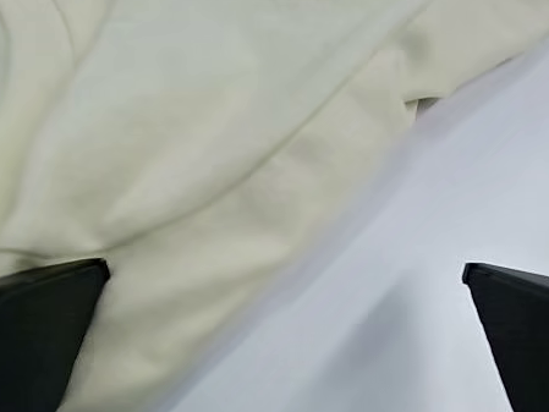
**Question:** Give me the range from the camera to the point at (72,7). Report lengths in metres.
**Answer:** The camera is 0.118 metres from the point at (72,7).

**Question:** Compute the depth of the point at (309,193) in camera coordinates. Report lengths in metres.
**Answer:** About 0.113 metres.

**Question:** Tell me the distance from the viewpoint to the point at (81,12). Report lengths in metres.
**Answer:** I'd say 0.117 metres.

**Question:** Along the viewing direction, how far away is the point at (245,176)? Report lengths in metres.
**Answer:** The camera is 0.107 metres from the point at (245,176).

**Question:** Quick one: depth of the point at (121,382)? Report lengths in metres.
**Answer:** Close to 0.087 metres.

**Question:** What's the distance to the point at (36,175) from the camera position? Report lengths in metres.
**Answer:** Roughly 0.094 metres from the viewpoint.

**Question:** What's the camera's distance to the point at (219,240)? Report lengths in metres.
**Answer:** Roughly 0.102 metres from the viewpoint.

**Question:** How much is the distance from the point at (36,175) to the point at (245,176)? Report lengths in metres.
**Answer:** Around 0.051 metres.

